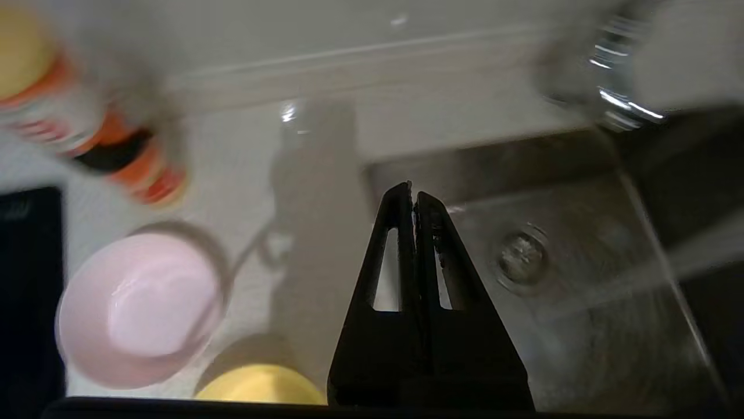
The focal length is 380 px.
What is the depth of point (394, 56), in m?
0.394
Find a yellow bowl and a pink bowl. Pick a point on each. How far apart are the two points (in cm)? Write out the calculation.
Yellow bowl: at (261, 387), depth ≈ 30.9 cm
Pink bowl: at (139, 308), depth ≈ 32.5 cm
Gap across the image ≈ 12.6 cm
Depth gap = 32.5 - 30.9 = 1.6 cm
Straight-line distance = √(gap across the image² + depth gap²) = √(12.6² + 1.6²) = 12.7 cm
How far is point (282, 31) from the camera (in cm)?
33.9
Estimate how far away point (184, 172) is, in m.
0.345
